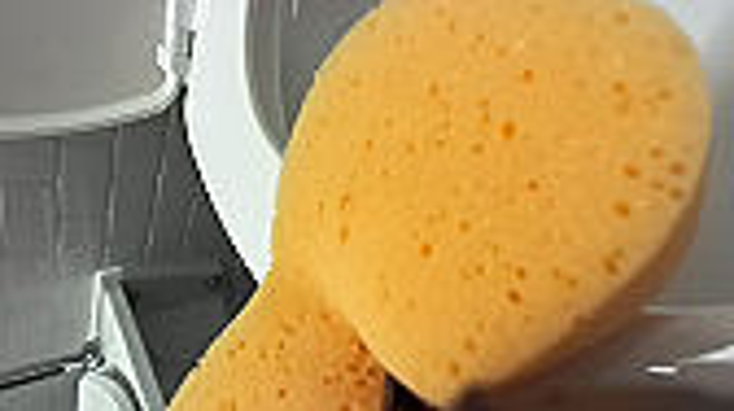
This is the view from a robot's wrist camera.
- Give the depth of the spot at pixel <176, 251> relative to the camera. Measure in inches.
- roughly 35.8 in
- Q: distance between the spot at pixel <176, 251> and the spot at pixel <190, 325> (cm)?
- roughly 20.4 cm
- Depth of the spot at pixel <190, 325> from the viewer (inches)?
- roughly 38.1 in
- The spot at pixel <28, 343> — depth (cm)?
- roughly 82.1 cm
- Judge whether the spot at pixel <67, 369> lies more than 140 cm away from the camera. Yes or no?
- no
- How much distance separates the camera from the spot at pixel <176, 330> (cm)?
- roughly 94.3 cm
